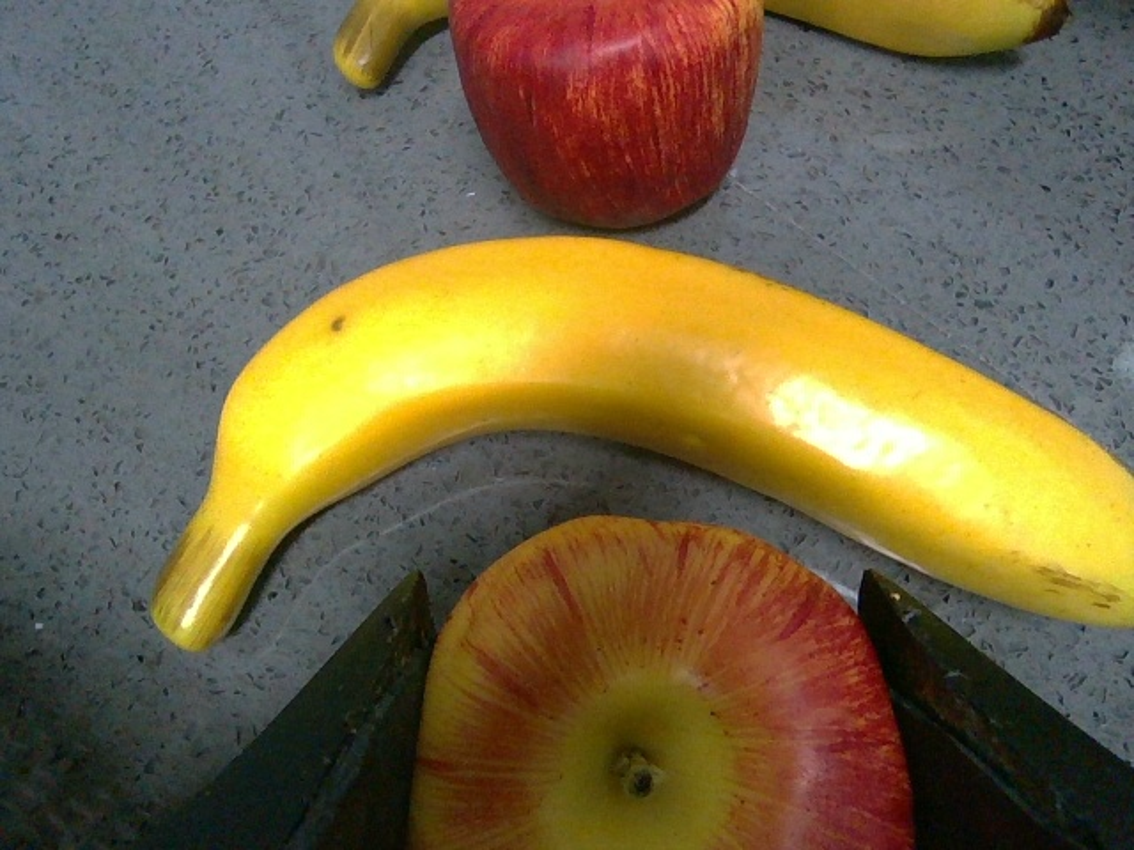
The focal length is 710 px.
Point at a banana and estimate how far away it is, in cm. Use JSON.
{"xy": [699, 362], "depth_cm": 13.0}
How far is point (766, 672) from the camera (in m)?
0.079
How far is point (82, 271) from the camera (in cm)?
19.1
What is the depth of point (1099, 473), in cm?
12.2
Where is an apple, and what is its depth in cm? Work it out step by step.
Position in the image: (656, 686)
Edges: (427, 683), (885, 683)
Apparent span = 885 − 427 = 458 px
True span ≈ 5.4 cm
Depth = focal length × true span ÷ apparent span = 710 × 5.4 ÷ 458 = 8.4 cm
